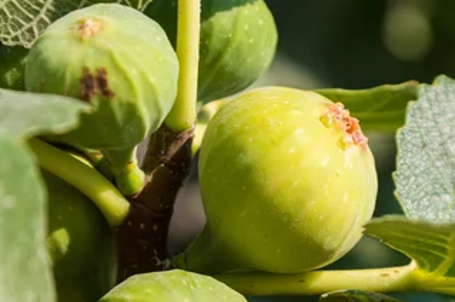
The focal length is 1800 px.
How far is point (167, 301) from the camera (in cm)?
38.4
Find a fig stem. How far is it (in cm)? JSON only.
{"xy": [186, 22], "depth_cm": 42.1}
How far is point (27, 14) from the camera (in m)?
0.433
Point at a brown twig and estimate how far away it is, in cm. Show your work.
Position in the image: (154, 204)
Edges: (124, 279), (176, 134)
Apparent size = √((176 - 124)² + (279 - 134)²) = 154 px
Physical size ≈ 3.6 cm
Distance from the camera = focal length · physical size / apparent size = 1800 · 3.6 / 154 = 42.1 cm
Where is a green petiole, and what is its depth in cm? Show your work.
Position in the image: (83, 180)
Edges: (32, 140), (127, 214)
Apparent size = √((127 - 32)² + (214 - 140)²) = 120 px
Physical size ≈ 2.7 cm
Distance from the camera = focal length · physical size / apparent size = 1800 · 2.7 / 120 = 40.5 cm
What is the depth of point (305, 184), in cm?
39.8
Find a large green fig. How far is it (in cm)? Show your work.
Position in the image: (281, 184)
Edges: (211, 272), (337, 104)
Apparent size = √((337 - 211)² + (272 - 104)²) = 210 px
Physical size ≈ 4.7 cm
Distance from the camera = focal length · physical size / apparent size = 1800 · 4.7 / 210 = 40.3 cm
